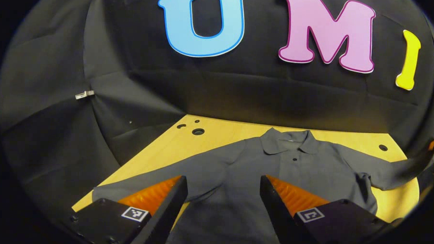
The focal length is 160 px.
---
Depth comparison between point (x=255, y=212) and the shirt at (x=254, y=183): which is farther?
The shirt at (x=254, y=183) is more distant.

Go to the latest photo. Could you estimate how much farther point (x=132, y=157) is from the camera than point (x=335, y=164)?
My estimate is 14.9 inches.

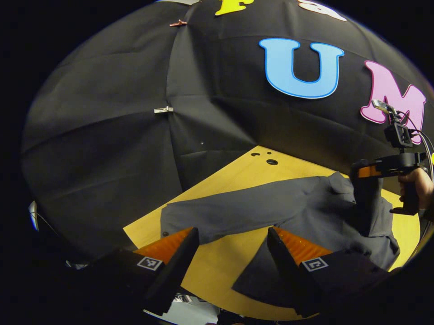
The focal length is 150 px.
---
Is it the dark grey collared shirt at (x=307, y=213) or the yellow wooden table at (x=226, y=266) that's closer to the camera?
I'd say the yellow wooden table.

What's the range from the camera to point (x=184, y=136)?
29.7 inches.

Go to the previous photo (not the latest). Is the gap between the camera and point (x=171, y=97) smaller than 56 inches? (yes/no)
yes

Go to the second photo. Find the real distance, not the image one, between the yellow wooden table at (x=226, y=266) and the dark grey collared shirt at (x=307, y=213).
roughly 10.9 inches

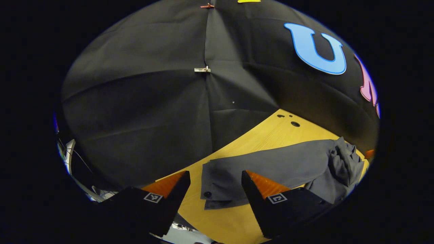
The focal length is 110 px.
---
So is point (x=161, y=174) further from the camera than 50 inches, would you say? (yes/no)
no

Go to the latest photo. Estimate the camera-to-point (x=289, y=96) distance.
Estimated at 19.4 inches.

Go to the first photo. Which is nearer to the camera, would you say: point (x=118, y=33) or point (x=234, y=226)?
Point (x=234, y=226) is in front.

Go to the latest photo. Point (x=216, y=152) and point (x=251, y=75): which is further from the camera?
That's point (x=251, y=75).

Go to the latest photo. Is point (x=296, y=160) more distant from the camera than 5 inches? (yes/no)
yes

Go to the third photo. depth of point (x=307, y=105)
Maybe 16.8 inches.

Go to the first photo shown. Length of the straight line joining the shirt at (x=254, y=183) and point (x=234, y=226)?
Straight line: 5.6 inches.

